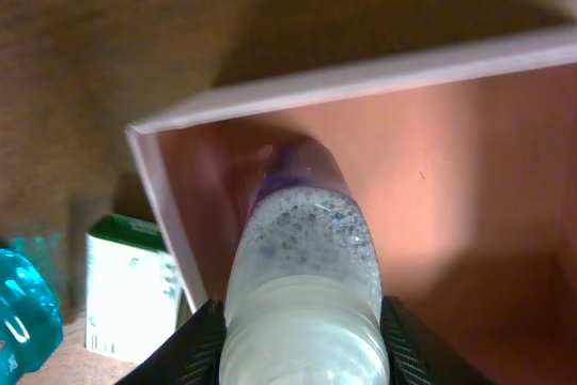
Input: Estimate the straight-line distance from the gripper tips to the teal bottle. (Unit: centimetres) Return JSON.
Output: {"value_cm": 20.1}
